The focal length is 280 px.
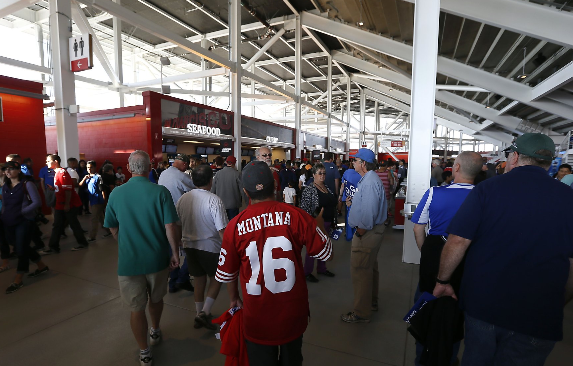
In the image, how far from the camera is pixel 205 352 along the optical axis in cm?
249

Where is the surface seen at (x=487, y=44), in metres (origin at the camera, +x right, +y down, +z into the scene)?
(8.07, -5.60, 12.00)

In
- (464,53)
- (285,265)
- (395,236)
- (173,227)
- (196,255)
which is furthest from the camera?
(464,53)

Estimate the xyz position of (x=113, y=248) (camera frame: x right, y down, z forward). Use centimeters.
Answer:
(-330, 124, 522)

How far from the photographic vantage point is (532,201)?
4.70 ft

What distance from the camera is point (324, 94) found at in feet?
79.5

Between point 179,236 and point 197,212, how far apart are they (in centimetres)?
37

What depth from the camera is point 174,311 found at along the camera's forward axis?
317 cm

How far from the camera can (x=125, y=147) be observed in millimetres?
10374

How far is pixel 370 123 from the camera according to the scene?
4436 centimetres

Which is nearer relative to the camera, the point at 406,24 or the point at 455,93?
the point at 406,24

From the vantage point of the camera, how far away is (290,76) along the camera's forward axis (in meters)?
25.8

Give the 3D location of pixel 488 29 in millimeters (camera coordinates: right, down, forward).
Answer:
(7257, -5521, 10733)

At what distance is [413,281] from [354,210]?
1.87m

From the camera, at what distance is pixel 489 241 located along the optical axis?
1513mm

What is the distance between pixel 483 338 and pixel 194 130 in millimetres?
11028

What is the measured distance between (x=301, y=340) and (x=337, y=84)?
26728 mm

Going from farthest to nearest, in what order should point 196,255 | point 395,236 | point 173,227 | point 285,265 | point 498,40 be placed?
1. point 498,40
2. point 395,236
3. point 196,255
4. point 173,227
5. point 285,265

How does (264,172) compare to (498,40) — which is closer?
(264,172)

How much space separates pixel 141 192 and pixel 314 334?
210 centimetres

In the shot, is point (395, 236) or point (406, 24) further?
point (406, 24)

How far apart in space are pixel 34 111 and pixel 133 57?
1301 centimetres

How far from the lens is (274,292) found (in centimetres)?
154
